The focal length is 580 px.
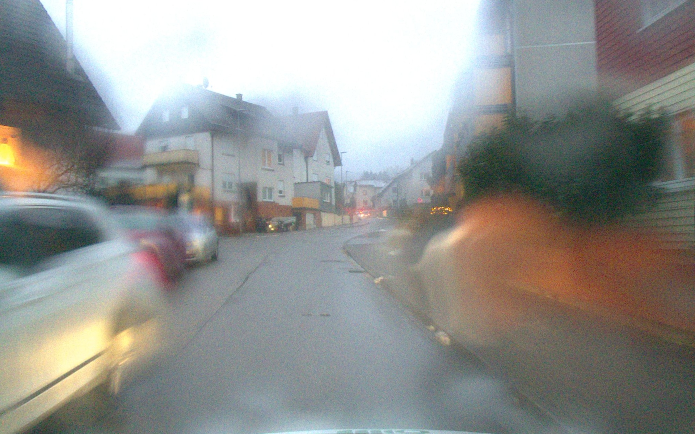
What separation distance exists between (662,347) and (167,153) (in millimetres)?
44921

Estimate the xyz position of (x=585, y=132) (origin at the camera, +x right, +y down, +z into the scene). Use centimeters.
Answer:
(338, -113, 851)

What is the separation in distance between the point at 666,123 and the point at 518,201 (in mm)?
3088

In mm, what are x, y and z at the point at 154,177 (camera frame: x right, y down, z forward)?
(-16785, -2928, 49303)

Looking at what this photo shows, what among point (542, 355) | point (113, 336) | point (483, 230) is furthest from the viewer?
point (483, 230)

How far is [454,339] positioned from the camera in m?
7.09

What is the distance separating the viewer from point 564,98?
2075cm

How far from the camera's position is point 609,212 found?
9460 millimetres

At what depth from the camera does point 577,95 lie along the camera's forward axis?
817 inches

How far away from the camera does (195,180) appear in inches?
1842

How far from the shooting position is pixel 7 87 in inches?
654

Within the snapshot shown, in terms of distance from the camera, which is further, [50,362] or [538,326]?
[538,326]

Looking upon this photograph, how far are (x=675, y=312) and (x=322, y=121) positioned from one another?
64858 millimetres

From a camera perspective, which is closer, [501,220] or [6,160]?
[501,220]

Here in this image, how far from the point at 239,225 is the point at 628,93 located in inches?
1215

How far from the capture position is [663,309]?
21.5ft

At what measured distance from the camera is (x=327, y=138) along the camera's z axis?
72.5 metres

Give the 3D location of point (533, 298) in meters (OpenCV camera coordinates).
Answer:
(2.98, 1.35, 9.65)

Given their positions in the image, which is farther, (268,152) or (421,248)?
(268,152)

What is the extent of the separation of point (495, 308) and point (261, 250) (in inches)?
697

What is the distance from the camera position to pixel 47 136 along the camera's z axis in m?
17.5

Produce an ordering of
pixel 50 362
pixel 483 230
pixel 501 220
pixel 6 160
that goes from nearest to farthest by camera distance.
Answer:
pixel 50 362, pixel 501 220, pixel 483 230, pixel 6 160

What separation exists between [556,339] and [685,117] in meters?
4.94
